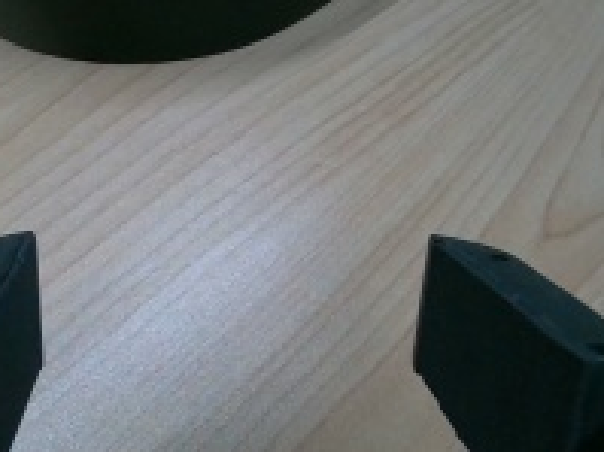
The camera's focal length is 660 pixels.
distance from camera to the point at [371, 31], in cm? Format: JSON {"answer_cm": 21.0}
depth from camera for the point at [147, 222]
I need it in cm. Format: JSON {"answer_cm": 15.7}
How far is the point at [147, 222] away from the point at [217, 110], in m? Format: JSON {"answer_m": 0.043}
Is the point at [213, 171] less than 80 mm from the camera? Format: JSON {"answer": false}
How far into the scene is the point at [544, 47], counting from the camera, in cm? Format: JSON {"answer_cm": 21.3}
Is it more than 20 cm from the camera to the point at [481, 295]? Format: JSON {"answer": false}
